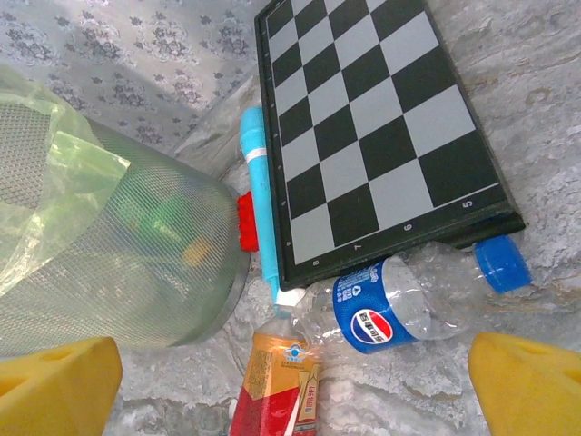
Could you estimate how far pixel (131, 86) is from the camera?
Answer:
529mm
Measure pixel (280, 21) to pixel (142, 407), straight line.
Answer:
520mm
Between pixel (100, 322) and pixel (194, 188), which is at greater depth?
Answer:
pixel (194, 188)
Tell me how far into the scene pixel (280, 21) sits, measured from the camera.
Answer:
411mm
Can you estimate how far pixel (496, 402) is from pixel (194, 188)?
Answer:
335mm
Determine the distance from pixel (100, 322) to pixel (131, 86).
Answer:
375mm
As seen in the photo, which lies farther from the camera: pixel (142, 407) or pixel (490, 360)?
Answer:
pixel (142, 407)
